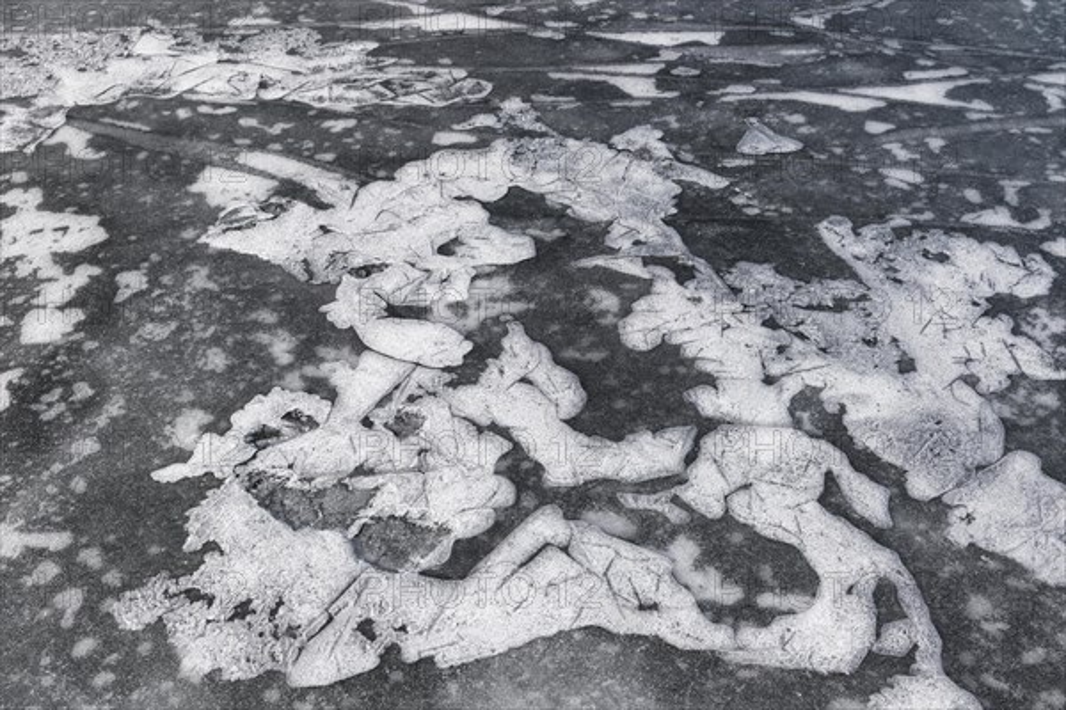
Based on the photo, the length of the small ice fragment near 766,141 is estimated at 0.20 meters.
